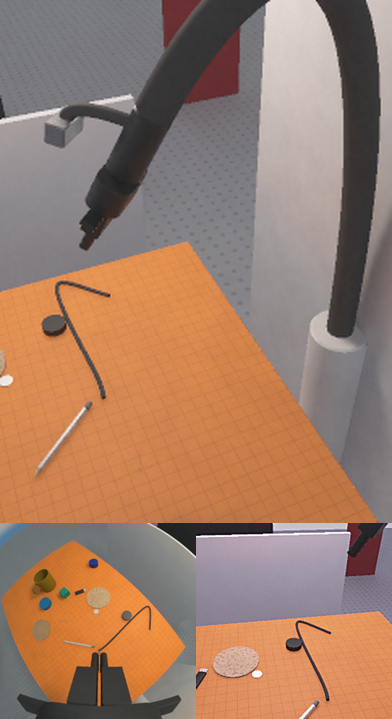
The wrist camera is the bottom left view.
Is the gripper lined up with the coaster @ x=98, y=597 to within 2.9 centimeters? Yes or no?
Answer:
No.
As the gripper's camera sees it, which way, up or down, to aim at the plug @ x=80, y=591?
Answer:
Up, in the image.
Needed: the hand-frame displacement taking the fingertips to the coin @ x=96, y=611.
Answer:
Estimate: 1.4 centimeters to the left, 0.9 centimeters up and 30.0 centimeters forward.
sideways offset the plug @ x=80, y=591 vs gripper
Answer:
8.0 centimeters to the left, more or less.
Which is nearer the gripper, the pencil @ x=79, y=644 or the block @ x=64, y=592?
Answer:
The closer one is the pencil.
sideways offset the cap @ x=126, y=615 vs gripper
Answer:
10.0 centimeters to the right, roughly.
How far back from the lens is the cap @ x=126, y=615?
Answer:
The depth is 39.4 centimeters.
